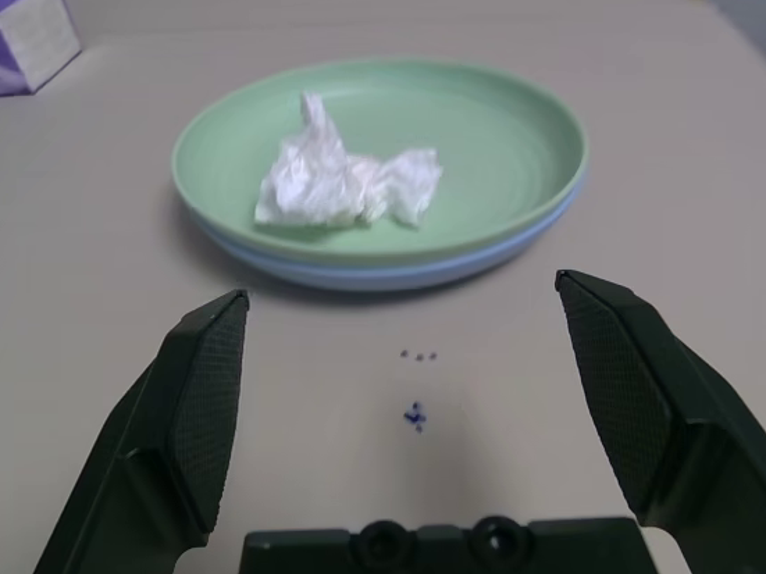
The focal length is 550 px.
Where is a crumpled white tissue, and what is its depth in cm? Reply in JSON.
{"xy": [344, 181], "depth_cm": 23.8}
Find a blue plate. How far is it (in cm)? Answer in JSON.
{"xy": [384, 275], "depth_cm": 21.2}
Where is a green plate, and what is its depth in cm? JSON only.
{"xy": [481, 135], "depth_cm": 30.8}
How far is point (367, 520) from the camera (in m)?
0.162
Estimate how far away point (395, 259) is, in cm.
20.8
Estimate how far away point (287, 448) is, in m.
0.183
